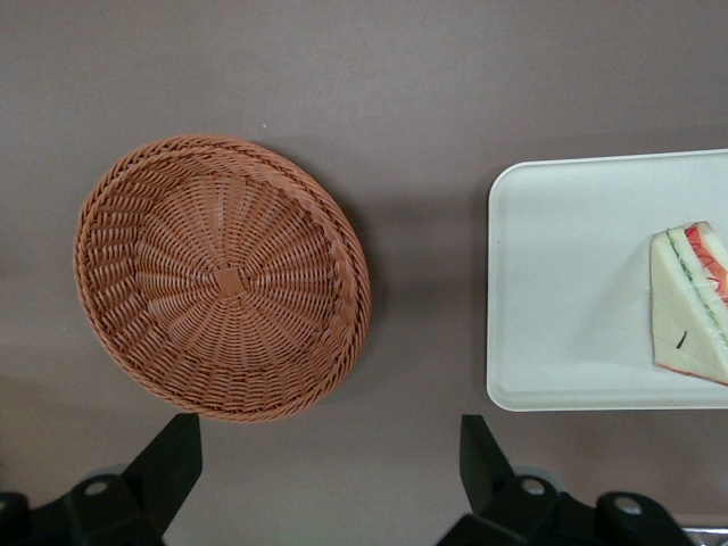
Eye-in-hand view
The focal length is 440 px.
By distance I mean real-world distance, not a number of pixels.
Q: distance between the point at (691, 289) and the point at (71, 81)?

23.7 inches

Quick one: the point at (691, 289) or the point at (18, 257), which is farther out from the camera?

the point at (18, 257)

Say which is nearer to the lens: the point at (212, 55) or the point at (218, 289).

the point at (212, 55)

distance from camera to the point at (71, 81)?

16.7 inches

